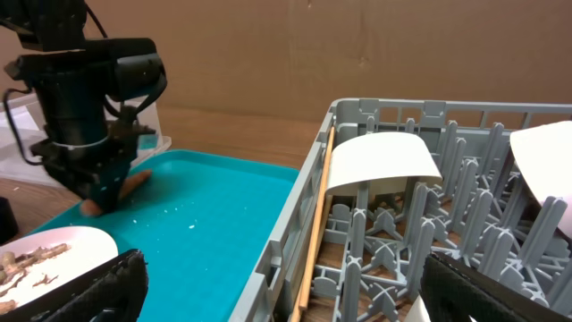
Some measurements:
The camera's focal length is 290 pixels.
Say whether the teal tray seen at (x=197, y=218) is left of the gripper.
Yes
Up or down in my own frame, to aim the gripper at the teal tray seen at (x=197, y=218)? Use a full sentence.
To aim directly at the teal tray seen at (x=197, y=218), the end effector must shift, in its own frame, down.
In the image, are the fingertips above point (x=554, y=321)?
Yes.
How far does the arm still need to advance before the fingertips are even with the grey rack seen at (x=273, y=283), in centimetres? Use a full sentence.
Along the gripper's pointing direction, the grey rack seen at (x=273, y=283) lies ahead of the fingertips by 7.7 centimetres.
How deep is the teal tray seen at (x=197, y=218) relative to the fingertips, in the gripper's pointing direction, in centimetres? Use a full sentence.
Ignoring sideways offset, the teal tray seen at (x=197, y=218) is ahead of the fingertips along the gripper's axis by 24.4 centimetres.
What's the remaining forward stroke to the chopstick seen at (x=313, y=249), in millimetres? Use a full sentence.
The forward offset of the chopstick seen at (x=313, y=249) from the gripper's fingertips along the gripper's axis is 141 millimetres.
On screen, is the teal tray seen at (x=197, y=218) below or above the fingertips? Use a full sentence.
In the shot, the teal tray seen at (x=197, y=218) is above the fingertips.
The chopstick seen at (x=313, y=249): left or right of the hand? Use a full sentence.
To bring the tool in line with the chopstick seen at (x=313, y=249), nudge it right.
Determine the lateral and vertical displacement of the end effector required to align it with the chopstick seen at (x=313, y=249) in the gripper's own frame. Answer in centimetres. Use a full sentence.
Aligning the claw with the chopstick seen at (x=313, y=249) in the tool frame takes 2.7 centimetres right and 11.9 centimetres down.
